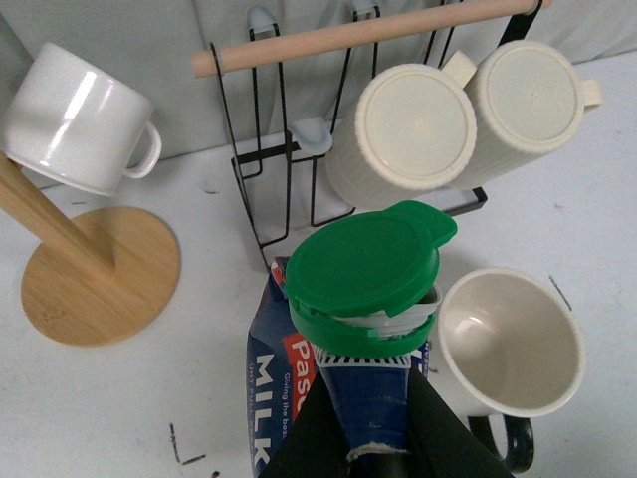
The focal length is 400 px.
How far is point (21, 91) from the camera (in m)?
0.22
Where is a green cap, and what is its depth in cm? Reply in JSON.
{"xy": [370, 263], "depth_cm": 7.4}
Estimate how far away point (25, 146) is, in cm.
21.5
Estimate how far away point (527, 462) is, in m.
0.23
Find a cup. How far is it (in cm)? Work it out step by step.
Location: (74, 124)
Edges: (57, 180), (113, 78)
Apparent size = sqrt((113 - 57)^2 + (180 - 78)^2) = 116 px
Real size: about 6.5 cm
Distance from the camera = focal length * real size / apparent size = 400 * 6.5 / 116 = 22.4 cm
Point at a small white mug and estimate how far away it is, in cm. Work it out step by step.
Location: (405, 139)
Edges: (383, 71), (427, 190)
Apparent size = sqrt((427 - 383)^2 + (190 - 71)^2) = 127 px
Real size: about 7.2 cm
Distance from the camera = focal length * real size / apparent size = 400 * 7.2 / 127 = 22.7 cm
